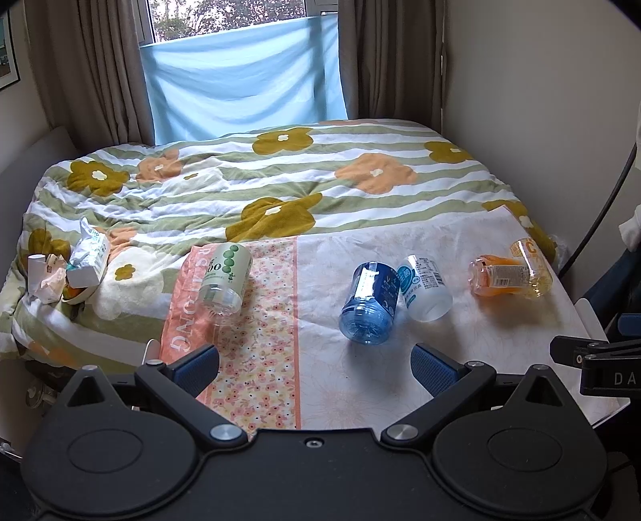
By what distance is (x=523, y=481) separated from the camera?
0.037 metres

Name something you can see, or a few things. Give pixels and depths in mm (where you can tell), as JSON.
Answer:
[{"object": "floral quilt", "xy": [281, 180], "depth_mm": 992}, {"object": "blue cup", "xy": [371, 303], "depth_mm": 326}, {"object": "orange cup", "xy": [495, 277], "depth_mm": 354}, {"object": "dark cable", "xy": [602, 213]}, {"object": "clear yellow cup", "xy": [531, 263]}, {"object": "green-dotted white cup", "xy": [224, 277], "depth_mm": 375}]

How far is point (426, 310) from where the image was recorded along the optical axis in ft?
1.167

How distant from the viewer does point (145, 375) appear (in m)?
0.083

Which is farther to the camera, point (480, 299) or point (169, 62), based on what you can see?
point (169, 62)

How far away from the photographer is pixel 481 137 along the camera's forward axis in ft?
3.622

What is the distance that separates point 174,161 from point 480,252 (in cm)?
124.5

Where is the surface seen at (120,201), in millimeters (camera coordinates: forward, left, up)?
(984, 776, 310)

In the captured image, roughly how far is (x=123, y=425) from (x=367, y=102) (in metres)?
1.726

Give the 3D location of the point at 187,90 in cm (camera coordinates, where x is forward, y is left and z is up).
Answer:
(131.1, 70.8, 104.5)

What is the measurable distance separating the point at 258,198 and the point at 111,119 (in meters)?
1.120

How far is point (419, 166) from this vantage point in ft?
3.274

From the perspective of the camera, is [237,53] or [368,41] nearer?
[368,41]

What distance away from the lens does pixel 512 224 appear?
0.490m

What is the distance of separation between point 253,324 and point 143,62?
65.79 inches

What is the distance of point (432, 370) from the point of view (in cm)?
11.5

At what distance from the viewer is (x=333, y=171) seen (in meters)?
1.008

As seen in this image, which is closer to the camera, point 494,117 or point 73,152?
point 494,117
